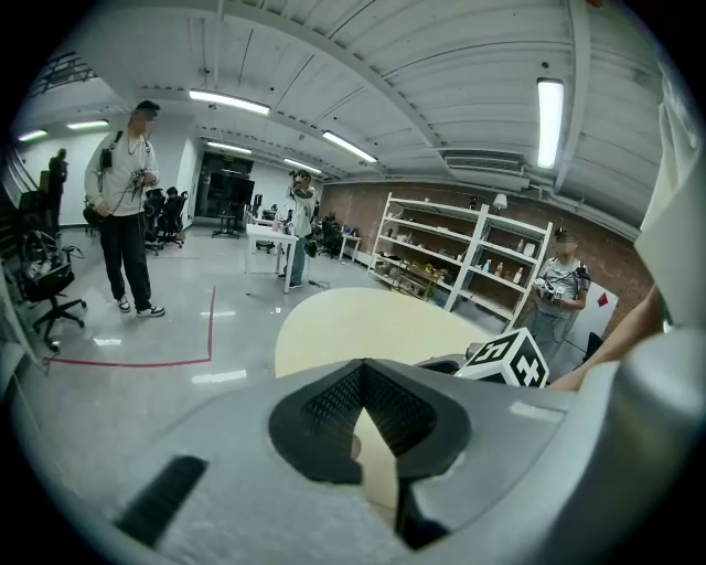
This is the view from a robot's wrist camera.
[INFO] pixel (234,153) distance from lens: 395cm.
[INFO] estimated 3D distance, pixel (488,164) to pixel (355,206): 399cm.
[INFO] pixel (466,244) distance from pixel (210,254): 488cm.
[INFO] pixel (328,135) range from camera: 226cm.
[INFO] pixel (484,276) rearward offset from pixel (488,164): 67cm.
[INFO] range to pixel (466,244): 276cm.
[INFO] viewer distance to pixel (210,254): 257cm.
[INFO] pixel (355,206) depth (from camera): 518cm.
